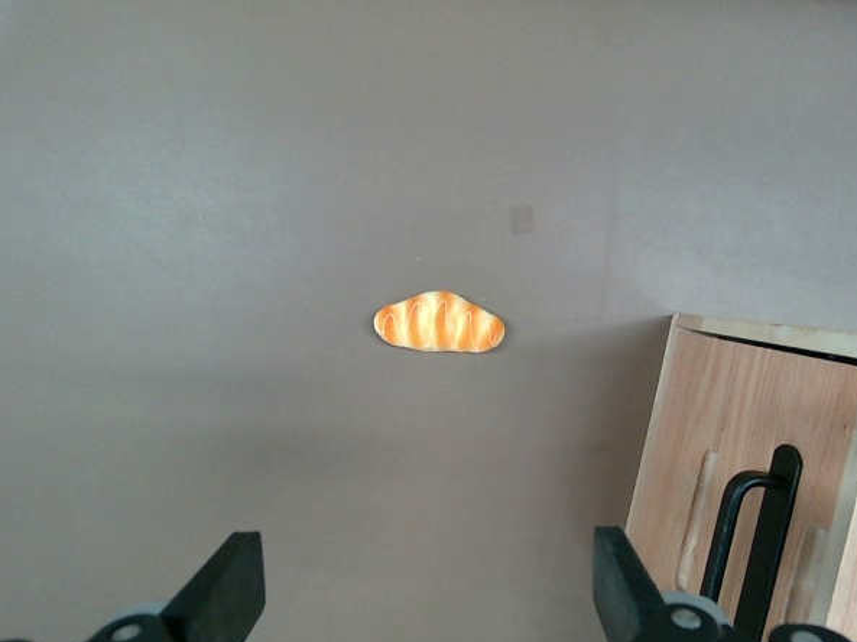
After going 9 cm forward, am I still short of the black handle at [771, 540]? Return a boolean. true
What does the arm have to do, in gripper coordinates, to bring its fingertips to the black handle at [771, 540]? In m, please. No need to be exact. Move the gripper 0.20 m right, 0.11 m down and 0.17 m forward.
